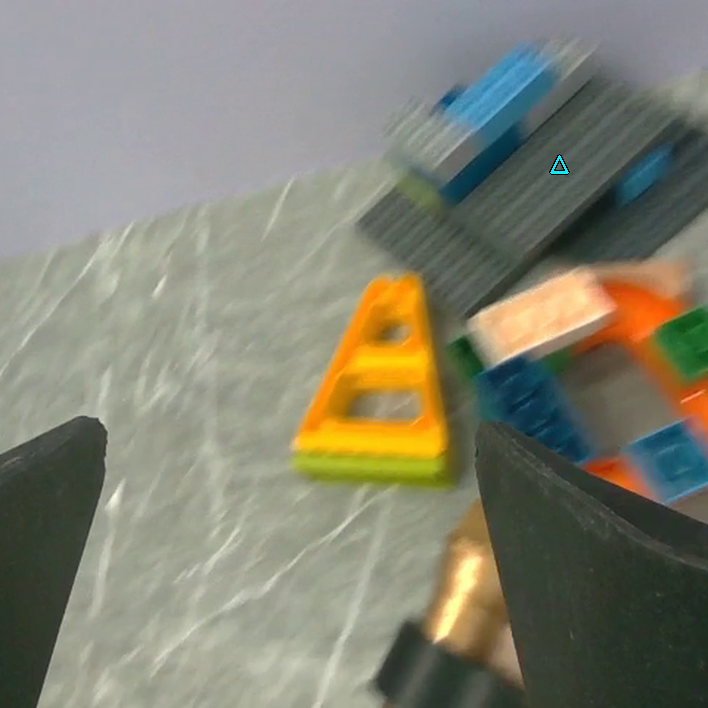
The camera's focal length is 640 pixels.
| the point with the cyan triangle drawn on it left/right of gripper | right |
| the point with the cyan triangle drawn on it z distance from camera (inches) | 16 |
